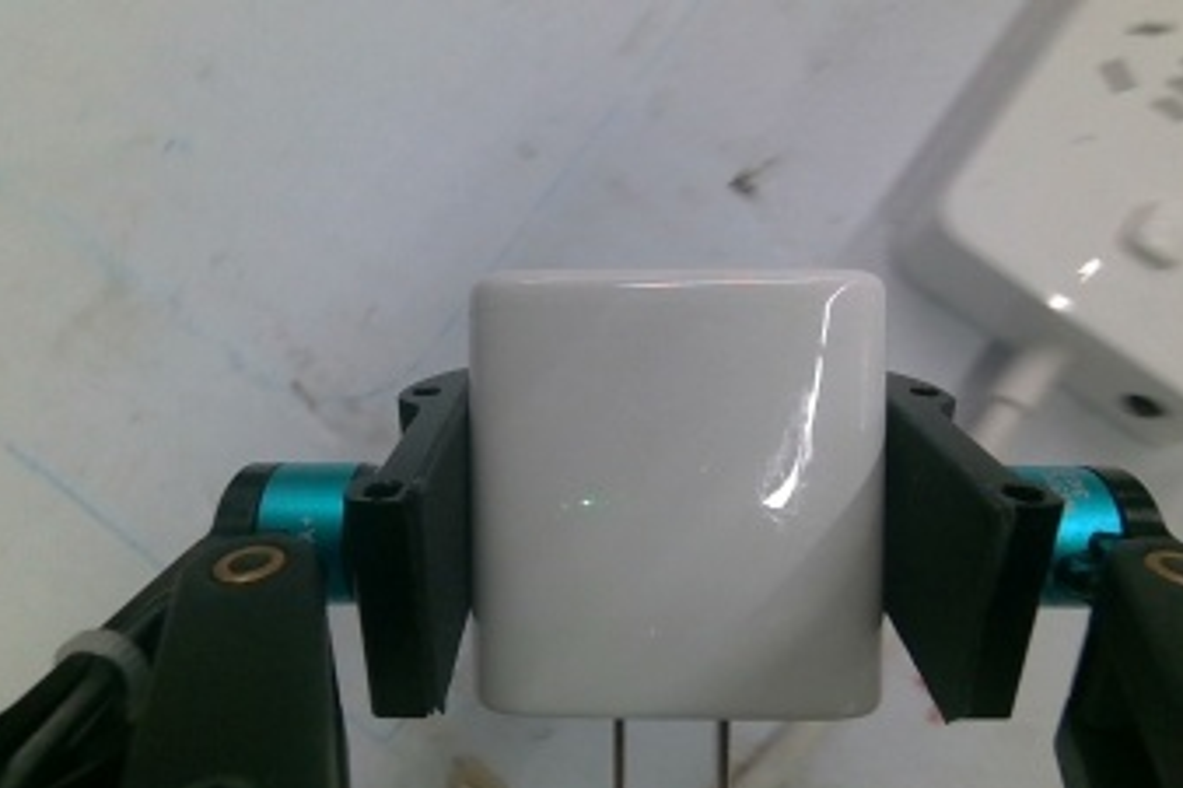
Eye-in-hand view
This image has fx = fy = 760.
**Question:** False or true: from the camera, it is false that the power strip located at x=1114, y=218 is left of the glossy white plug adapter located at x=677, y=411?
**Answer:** true

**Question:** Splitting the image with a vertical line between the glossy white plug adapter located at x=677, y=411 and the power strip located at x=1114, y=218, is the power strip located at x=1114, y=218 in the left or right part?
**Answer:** right

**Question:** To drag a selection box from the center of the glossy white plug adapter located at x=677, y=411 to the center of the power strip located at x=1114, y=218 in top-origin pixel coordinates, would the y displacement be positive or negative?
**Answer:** negative

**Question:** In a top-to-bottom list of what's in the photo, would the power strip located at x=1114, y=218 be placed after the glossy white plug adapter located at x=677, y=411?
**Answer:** no

